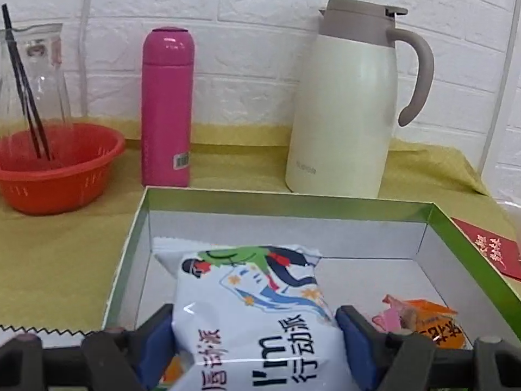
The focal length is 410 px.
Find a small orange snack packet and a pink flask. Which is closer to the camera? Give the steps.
Small orange snack packet: at (434, 323), depth ≈ 26.0 cm
Pink flask: at (168, 109), depth ≈ 46.2 cm
Depths: 26.0 < 46.2
Closer: small orange snack packet
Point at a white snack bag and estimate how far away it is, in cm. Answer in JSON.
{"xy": [255, 315], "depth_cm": 13.4}
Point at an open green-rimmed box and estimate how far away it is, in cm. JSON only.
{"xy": [483, 266], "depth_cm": 30.3}
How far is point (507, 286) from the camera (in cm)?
26.8
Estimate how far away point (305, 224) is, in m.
0.378
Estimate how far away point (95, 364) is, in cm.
8.2
